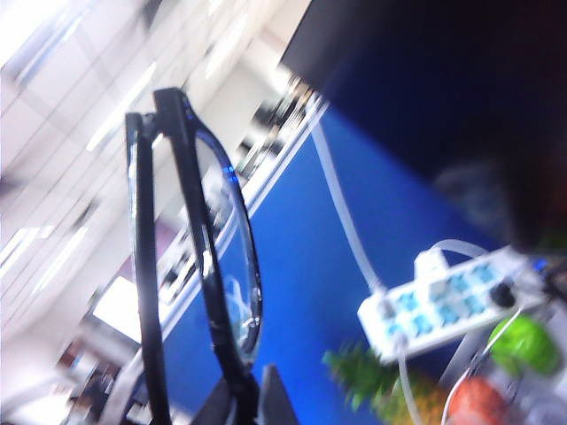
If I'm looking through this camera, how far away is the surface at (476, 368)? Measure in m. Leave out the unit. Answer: 0.573
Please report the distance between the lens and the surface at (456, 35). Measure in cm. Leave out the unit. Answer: 23.8
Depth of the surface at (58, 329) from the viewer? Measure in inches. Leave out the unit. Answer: 216.4
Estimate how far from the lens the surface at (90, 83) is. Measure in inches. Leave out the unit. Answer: 133.3
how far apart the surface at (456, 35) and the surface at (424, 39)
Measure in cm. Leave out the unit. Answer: 2.2
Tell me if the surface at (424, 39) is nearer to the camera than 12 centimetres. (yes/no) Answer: no
